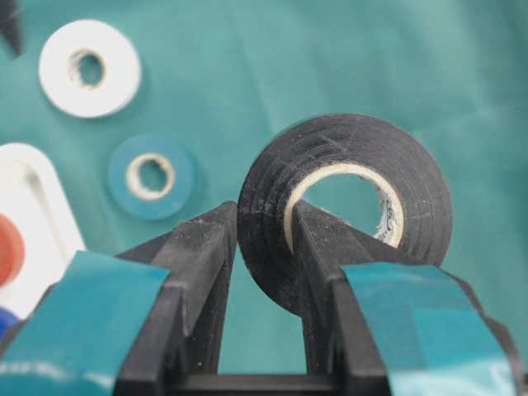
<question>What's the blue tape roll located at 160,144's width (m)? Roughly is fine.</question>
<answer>0.07 m</answer>
